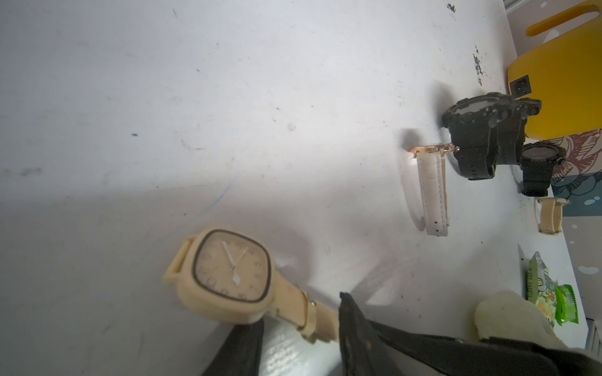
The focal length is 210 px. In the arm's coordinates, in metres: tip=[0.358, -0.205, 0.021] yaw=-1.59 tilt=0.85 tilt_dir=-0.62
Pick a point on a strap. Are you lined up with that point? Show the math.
Strap: pixel (286, 302)
Where the gripper would land if lowered vertically: (299, 303)
Error right in the picture ≈ -0.008 m
Error up in the picture ≈ 0.002 m
Picture right, in the arm's axes = (cos(yaw), sin(yaw)) = (cos(-1.59), sin(-1.59)) = (-0.019, -1.000)
Picture up, in the arm's axes = (-sin(yaw), cos(yaw)) = (1.000, -0.019)
Move = error right * picture right + error up * picture up = -0.008 * (-0.019, -1.000) + 0.002 * (1.000, -0.019) = (0.002, 0.008) m
New position = tip + move = (0.358, -0.205) + (0.002, 0.008) = (0.360, -0.197) m
Distance to move = sqrt(0.002^2 + 0.008^2) = 0.008 m
Lined up (within 0.02 m)? 0.008 < 0.02, so yes
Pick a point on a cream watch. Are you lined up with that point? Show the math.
Cream watch: pixel (224, 293)
Where the gripper would land if lowered vertically: (299, 303)
Error right in the picture ≈ -0.035 m
Error up in the picture ≈ 0.010 m
Picture right, in the arm's axes = (cos(yaw), sin(yaw)) = (cos(-1.59), sin(-1.59)) = (-0.019, -1.000)
Picture up, in the arm's axes = (-sin(yaw), cos(yaw)) = (1.000, -0.019)
Move = error right * picture right + error up * picture up = -0.035 * (-0.019, -1.000) + 0.010 * (1.000, -0.019) = (0.011, 0.035) m
New position = tip + move = (0.358, -0.205) + (0.011, 0.035) = (0.369, -0.170) m
Distance to move = sqrt(0.011^2 + 0.035^2) = 0.037 m
Lined up (within 0.02 m)? 0.037 >= 0.02, so no
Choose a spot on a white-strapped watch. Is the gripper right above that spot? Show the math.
White-strapped watch: pixel (433, 192)
Where the gripper would land if lowered vertically: (299, 303)
Error right in the picture ≈ 0.110 m
Error up in the picture ≈ 0.055 m
Picture right, in the arm's axes = (cos(yaw), sin(yaw)) = (cos(-1.59), sin(-1.59)) = (-0.019, -1.000)
Picture up, in the arm's axes = (-sin(yaw), cos(yaw)) = (1.000, -0.019)
Move = error right * picture right + error up * picture up = 0.110 * (-0.019, -1.000) + 0.055 * (1.000, -0.019) = (0.053, -0.111) m
New position = tip + move = (0.358, -0.205) + (0.053, -0.111) = (0.411, -0.316) m
Distance to move = sqrt(0.053^2 + (-0.111)^2) = 0.123 m
Lined up (within 0.02 m)? 0.123 >= 0.02, so no
